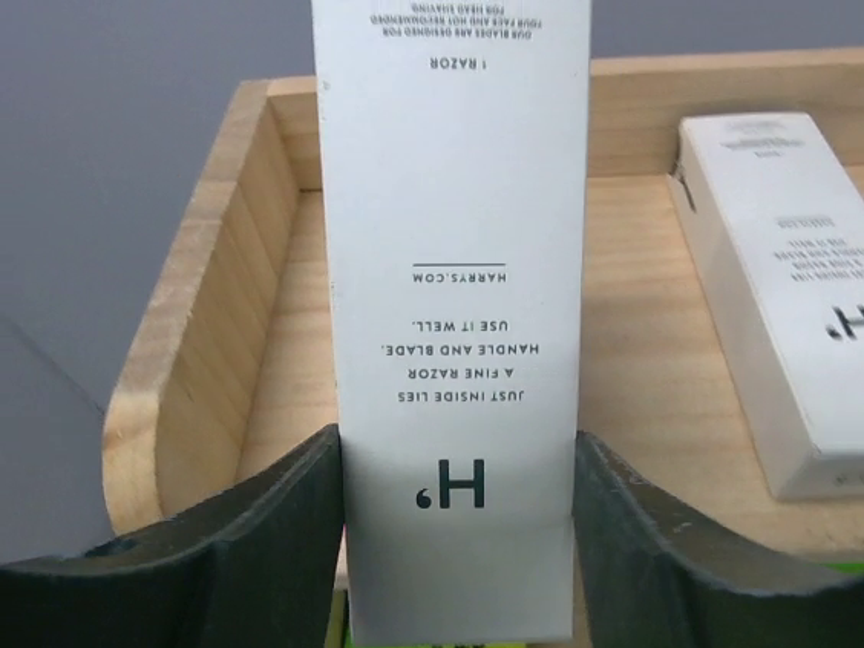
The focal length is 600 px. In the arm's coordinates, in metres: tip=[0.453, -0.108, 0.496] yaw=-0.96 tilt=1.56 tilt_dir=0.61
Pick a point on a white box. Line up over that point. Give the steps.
White box: at (860, 394)
Spot straight below the gripper: (464, 442)
Gap right in the picture ≈ 0.114 m
Gap up in the picture ≈ 0.027 m
Picture right, in the arm's axes = (cos(yaw), sin(yaw)) = (cos(-0.96), sin(-0.96)) = (0.574, -0.819)
Picture up, in the arm's axes = (-sin(yaw), cos(yaw)) = (0.819, 0.574)
Move = gap right · picture right + gap up · picture up = 0.114 · (0.574, -0.819) + 0.027 · (0.819, 0.574) = (0.088, -0.078) m
New position = tip + move = (0.453, -0.108) + (0.088, -0.078) = (0.541, -0.186) m
Distance to move = √(0.088² + (-0.078)²) = 0.118 m
Lined up before the move (within 0.02 m)? 0.118 ≥ 0.02, so no
